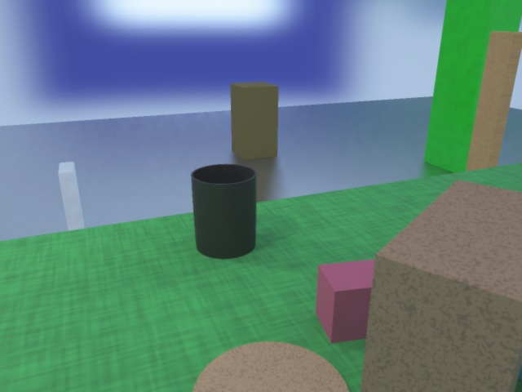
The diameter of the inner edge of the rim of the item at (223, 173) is 53 mm.
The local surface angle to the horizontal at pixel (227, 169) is 90 degrees.
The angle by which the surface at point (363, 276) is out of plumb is 90 degrees.
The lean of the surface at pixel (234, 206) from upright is 0 degrees.
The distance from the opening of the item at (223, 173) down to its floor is 66 mm.
